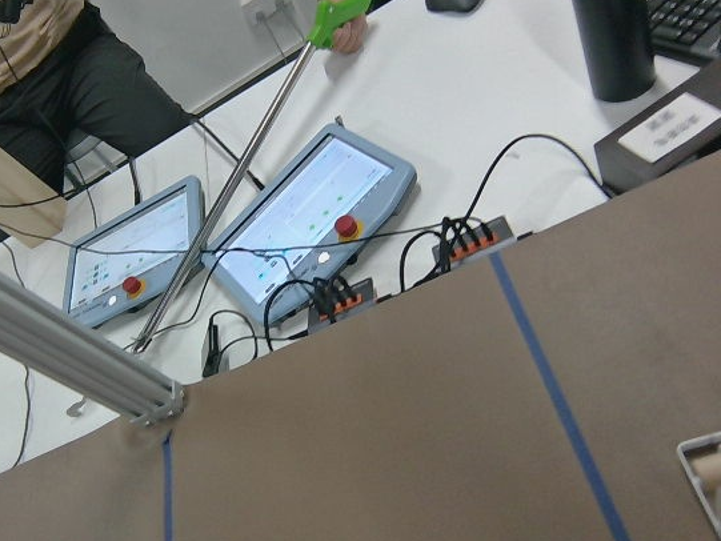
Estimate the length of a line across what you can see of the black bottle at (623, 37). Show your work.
Actual span ≈ 7.1 cm
Edges: (583, 43), (649, 34)
Span in pixels = √((649 − 583)² + (43 − 34)²) = 67 px
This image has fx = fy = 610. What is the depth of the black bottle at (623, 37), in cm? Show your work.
Depth = focal length × actual span ÷ span in pixels = 610 × 7.1 ÷ 67 = 64.6 cm
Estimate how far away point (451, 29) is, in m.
1.02
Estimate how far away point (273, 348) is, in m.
0.81
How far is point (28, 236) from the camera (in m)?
1.29
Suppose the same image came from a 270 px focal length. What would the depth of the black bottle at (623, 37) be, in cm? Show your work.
Depth = focal length × actual span ÷ span in pixels = 270 × 7.1 ÷ 67 = 28.6 cm
